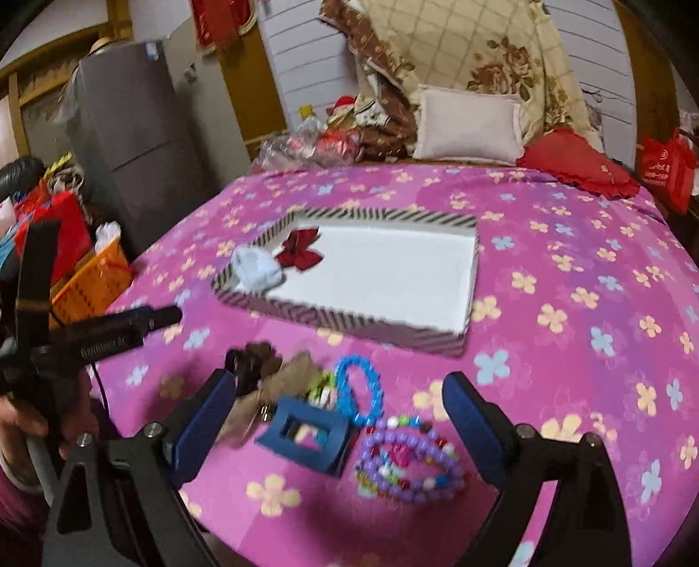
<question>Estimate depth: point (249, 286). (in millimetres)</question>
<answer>Looks like 354 mm.</answer>
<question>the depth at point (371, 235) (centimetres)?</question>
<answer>Its depth is about 43.6 cm.</answer>
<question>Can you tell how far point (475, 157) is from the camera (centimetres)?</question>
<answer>Somewhere near 80.6 cm.</answer>
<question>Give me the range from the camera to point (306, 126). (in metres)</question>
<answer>Estimated at 1.033 m.</answer>
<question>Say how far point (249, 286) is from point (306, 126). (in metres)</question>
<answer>Somewhere around 0.968 m.</answer>
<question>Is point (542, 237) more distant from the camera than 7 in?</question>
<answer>Yes.</answer>
